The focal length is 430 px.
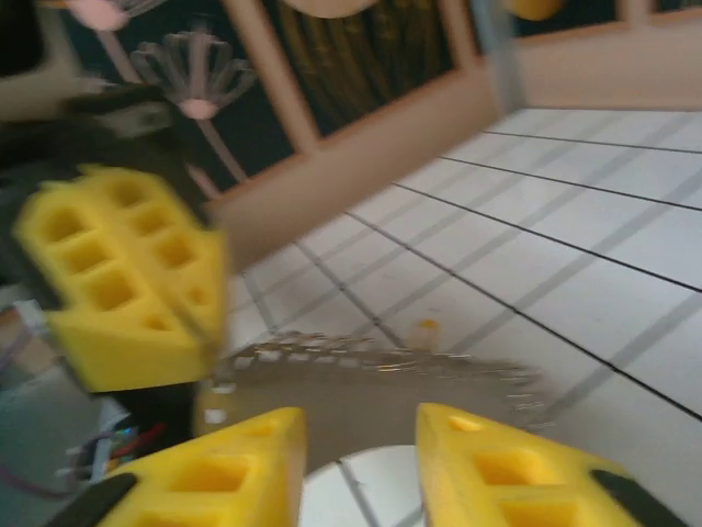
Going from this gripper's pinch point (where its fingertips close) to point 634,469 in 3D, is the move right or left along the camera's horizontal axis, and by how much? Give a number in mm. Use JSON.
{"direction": "right", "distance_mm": 163}

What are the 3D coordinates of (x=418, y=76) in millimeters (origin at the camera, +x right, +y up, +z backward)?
(125, 352, -793)

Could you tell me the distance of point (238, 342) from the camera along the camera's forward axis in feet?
1.771

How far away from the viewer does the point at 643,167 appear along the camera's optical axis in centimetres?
49.8

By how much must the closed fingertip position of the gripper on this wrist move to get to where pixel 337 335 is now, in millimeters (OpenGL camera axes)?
(-17, -39, -378)

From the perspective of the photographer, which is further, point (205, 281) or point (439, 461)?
point (205, 281)

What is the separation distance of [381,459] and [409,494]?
3.7cm

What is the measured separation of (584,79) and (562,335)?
1.862ft

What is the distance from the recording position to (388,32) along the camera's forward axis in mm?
749

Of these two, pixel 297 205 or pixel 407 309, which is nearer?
pixel 407 309

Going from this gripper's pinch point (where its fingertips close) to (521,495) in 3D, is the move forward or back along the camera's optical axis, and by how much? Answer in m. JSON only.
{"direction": "back", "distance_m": 0.035}

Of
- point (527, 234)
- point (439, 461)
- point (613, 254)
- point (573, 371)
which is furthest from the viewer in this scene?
point (527, 234)

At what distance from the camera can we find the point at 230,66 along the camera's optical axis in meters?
0.673

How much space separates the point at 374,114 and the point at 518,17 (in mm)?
311

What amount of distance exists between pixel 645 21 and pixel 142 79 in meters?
0.719

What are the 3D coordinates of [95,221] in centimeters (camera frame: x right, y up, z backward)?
(-6.9, 1.3, -11.7)

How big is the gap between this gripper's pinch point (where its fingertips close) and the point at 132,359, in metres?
0.062

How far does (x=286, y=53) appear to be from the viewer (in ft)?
2.291

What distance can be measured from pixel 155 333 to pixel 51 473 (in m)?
0.505

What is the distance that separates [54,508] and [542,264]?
540 mm

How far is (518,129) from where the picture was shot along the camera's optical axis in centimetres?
74.4

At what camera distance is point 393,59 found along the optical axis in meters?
0.766

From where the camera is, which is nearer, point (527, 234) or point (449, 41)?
point (527, 234)

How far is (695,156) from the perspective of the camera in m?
0.473

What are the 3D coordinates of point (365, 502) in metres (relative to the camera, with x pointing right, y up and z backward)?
(0.011, -0.163, -0.300)

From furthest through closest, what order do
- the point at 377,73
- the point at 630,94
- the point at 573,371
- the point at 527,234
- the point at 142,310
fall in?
1. the point at 377,73
2. the point at 630,94
3. the point at 527,234
4. the point at 573,371
5. the point at 142,310

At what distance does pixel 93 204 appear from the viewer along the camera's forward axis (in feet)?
0.388
